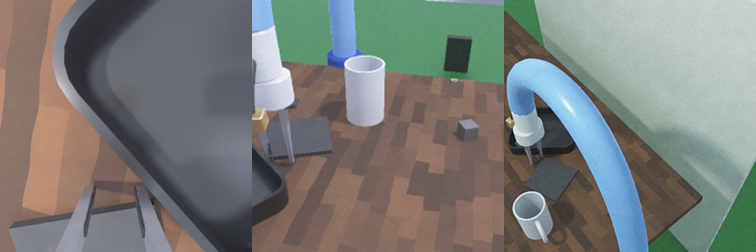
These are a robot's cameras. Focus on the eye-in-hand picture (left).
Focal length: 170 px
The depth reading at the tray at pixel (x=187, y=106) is 113 mm.
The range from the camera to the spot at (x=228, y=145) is 117 mm.
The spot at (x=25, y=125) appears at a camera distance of 115 mm.
